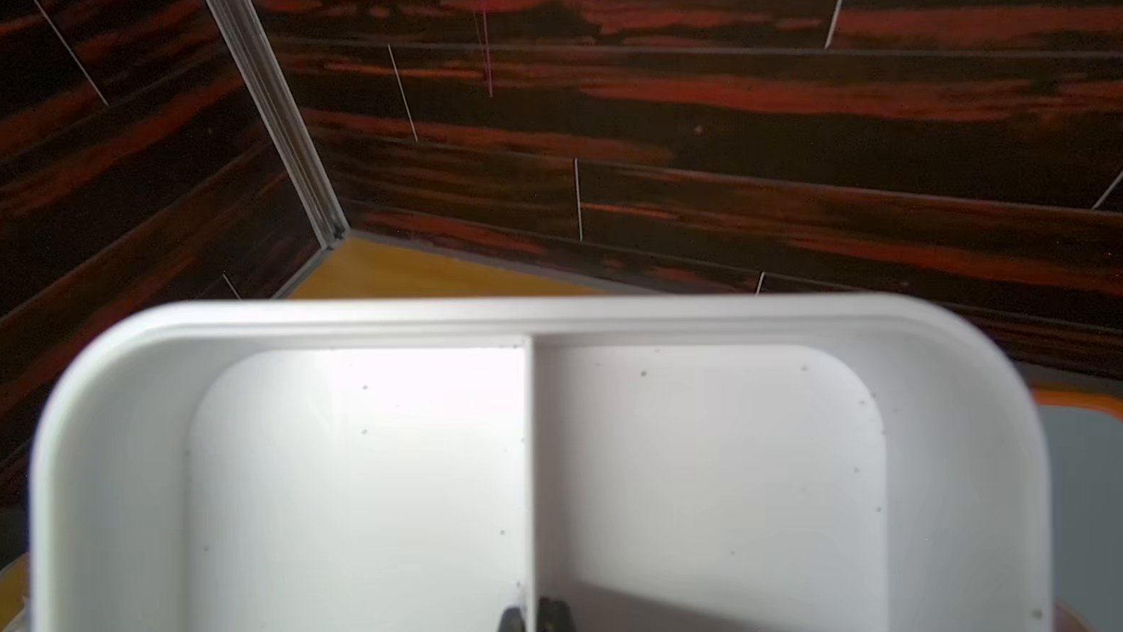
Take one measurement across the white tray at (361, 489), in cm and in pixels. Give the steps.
Actual span ≈ 17.2 cm
Edges: (31, 543), (1052, 543)
Span in the image = 1052 − 31 = 1021 px
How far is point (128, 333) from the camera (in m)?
0.08
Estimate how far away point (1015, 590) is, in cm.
8.3
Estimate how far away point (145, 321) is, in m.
0.08
